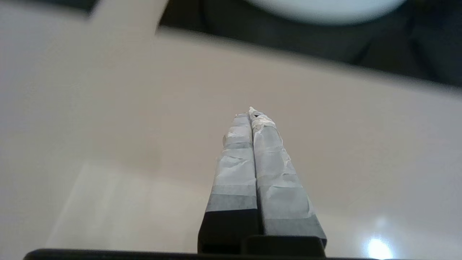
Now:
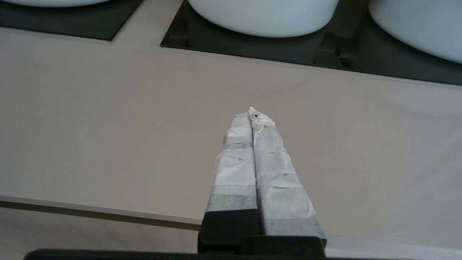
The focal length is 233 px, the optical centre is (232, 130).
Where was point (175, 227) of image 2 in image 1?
out of view
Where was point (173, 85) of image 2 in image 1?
[170, 98]
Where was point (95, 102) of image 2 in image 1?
[66, 121]
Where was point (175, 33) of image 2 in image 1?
[178, 2]
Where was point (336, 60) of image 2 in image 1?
[410, 67]
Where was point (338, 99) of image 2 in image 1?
[400, 139]
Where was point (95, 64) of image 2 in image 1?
[67, 54]
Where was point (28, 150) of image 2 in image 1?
out of view
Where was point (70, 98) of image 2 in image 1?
[36, 113]
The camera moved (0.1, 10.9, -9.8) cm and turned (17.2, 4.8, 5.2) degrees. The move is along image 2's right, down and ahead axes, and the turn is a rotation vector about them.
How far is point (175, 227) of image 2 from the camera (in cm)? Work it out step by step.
In image 1: out of view, so can't triangulate
Estimated depth: about 21.9 cm
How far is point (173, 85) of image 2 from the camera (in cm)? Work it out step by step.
In image 1: (170, 98)
Lens distortion: small
Corrected for the turn = (170, 98) rotated by (-17.2, -4.8, -5.2) degrees = (148, 175)
Parallax in y = 175 - 85 = 90 px
Pixels from centre = 175 - 130 = 45 px
Depth = (focal length * move down - pixels from centre * move ahead) / parallax = (233 * 10.9 - 45 * (-9.8)) / 90 = (2539.7 - (-441)) / 90 = 2980.7 / 90 = 33.1 cm
